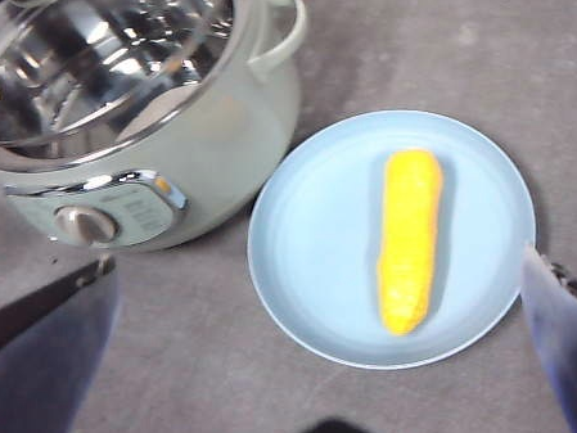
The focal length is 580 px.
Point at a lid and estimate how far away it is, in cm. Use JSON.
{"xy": [97, 9], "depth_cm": 49.8}
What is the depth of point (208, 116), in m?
0.38
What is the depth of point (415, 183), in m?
0.40
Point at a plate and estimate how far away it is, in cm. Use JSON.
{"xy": [301, 226], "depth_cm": 44.2}
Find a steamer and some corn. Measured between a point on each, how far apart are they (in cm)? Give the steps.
Steamer: pixel (199, 149), depth ~ 38.5 cm
Corn: pixel (408, 237), depth ~ 37.8 cm
Offset across the image ~ 14.9 cm
Depth offset = 38.5 - 37.8 = 0.7 cm
Distance = sqrt(offset across the image**2 + depth offset**2) = sqrt(14.9**2 + 0.7**2) = 14.9 cm
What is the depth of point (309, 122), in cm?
50.5
